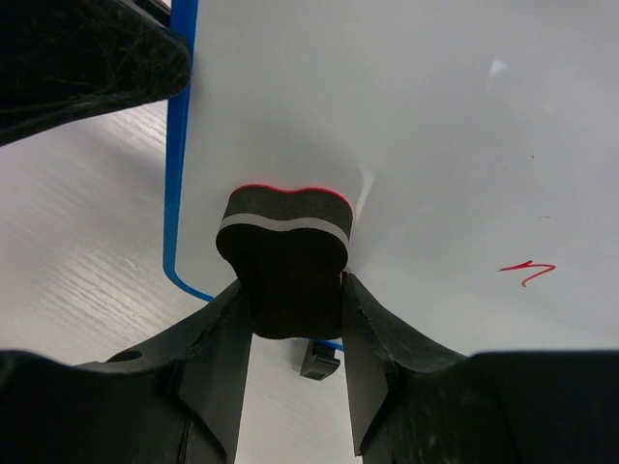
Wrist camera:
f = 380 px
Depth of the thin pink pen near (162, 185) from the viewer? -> Not in view.
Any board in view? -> Yes.
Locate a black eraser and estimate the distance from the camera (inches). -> (285, 256), 4.8 inches
